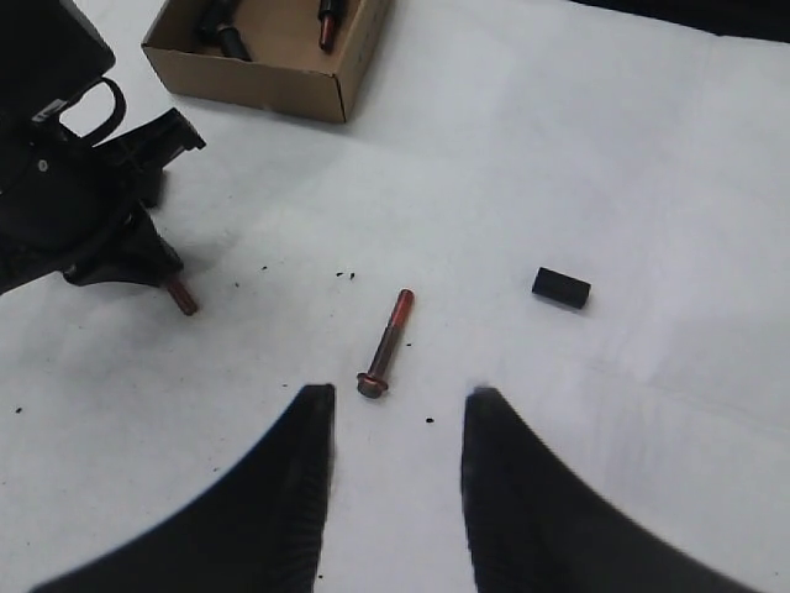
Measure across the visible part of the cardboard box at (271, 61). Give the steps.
Physical size ≈ 16.3 cm
Endpoints: (149, 61), (369, 61)
Size in the image = 369 − 149 = 220 px
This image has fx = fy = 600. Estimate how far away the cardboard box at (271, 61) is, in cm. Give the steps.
Distance = focal length × physical size ÷ size in the image = 600 × 16.3 ÷ 220 = 44.5 cm
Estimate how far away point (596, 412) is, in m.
0.369
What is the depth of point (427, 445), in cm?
36.5
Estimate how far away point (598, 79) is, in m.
0.474
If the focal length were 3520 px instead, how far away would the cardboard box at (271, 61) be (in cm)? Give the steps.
Distance = focal length × physical size ÷ size in the image = 3520 × 16.3 ÷ 220 = 260.8 cm
